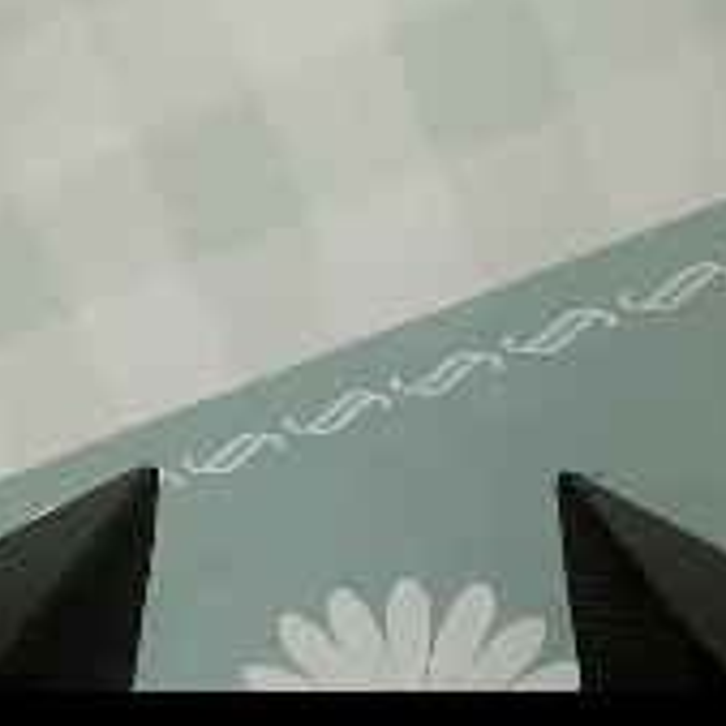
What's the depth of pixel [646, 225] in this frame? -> 29.1 centimetres
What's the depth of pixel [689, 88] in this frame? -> 28.2 centimetres
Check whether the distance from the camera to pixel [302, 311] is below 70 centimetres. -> Yes
